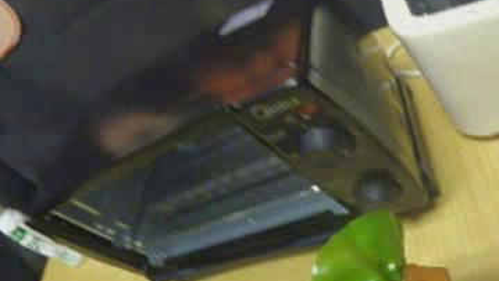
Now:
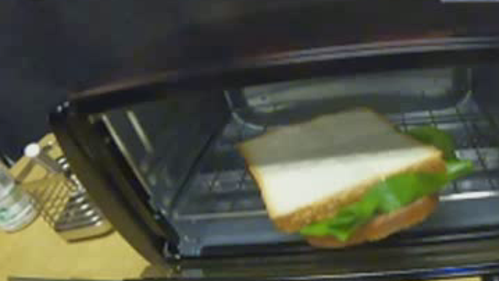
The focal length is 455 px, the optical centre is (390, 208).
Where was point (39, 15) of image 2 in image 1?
[20, 86]
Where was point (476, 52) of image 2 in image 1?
[181, 138]
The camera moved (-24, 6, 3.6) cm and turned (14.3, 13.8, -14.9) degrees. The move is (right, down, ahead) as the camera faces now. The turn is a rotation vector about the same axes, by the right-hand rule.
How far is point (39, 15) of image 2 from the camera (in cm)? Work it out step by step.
In image 1: (20, 86)
Lens distortion: too large to triangulate
Depth ~ 56.9 cm
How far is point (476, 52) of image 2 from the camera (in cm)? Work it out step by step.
In image 1: (181, 138)
Lens distortion: too large to triangulate
Depth ~ 21.7 cm
